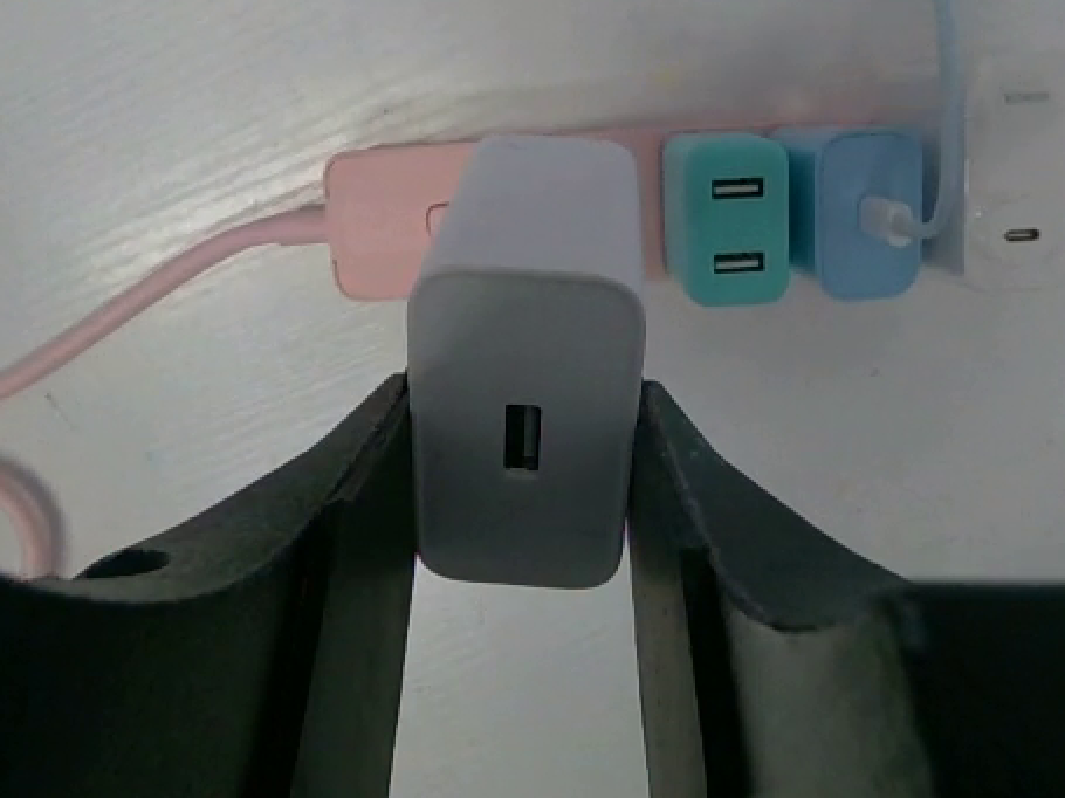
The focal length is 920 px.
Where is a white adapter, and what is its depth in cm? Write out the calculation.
Pixel: (527, 307)
Opposite edges: (408, 361), (642, 361)
Span in the image = 642 − 408 = 234 px
Real span ≈ 3.2 cm
Depth = focal length × real span ÷ span in the image = 920 × 3.2 ÷ 234 = 12.6 cm
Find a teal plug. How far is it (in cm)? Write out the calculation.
Pixel: (724, 179)
Opposite edges: (724, 133), (727, 304)
Span in the image = √((727 − 724)² + (304 − 133)²) = 171 px
Real span ≈ 4.1 cm
Depth = focal length × real span ÷ span in the image = 920 × 4.1 ÷ 171 = 22.1 cm
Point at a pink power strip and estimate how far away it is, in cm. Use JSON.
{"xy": [387, 190], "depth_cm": 25.9}
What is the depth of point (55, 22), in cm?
27.2
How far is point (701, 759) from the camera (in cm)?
6.2
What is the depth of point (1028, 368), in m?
0.305
